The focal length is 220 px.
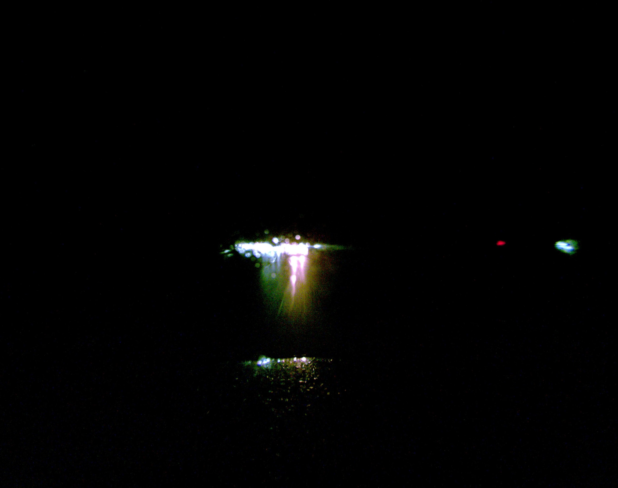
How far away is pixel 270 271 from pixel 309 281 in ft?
16.7

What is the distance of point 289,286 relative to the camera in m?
8.86

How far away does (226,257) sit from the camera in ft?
71.0

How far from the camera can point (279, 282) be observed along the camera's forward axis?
32.3ft

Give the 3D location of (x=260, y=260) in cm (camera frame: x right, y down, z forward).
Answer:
(-549, 152, 2402)

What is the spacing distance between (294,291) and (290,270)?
629 centimetres

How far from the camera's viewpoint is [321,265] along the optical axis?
1594 cm

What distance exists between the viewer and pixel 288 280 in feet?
33.9

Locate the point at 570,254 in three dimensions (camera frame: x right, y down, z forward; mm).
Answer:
(20521, 655, 17106)

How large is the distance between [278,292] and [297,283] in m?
1.63

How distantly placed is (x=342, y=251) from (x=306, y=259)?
1195 centimetres

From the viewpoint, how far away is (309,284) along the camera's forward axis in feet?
29.5

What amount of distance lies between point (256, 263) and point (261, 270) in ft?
18.7

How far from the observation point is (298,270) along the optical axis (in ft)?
45.7

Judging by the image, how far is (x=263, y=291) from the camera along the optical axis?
8.04m

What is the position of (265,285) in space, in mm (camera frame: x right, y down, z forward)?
(-1915, 1667, 9295)

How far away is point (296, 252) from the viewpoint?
102 feet
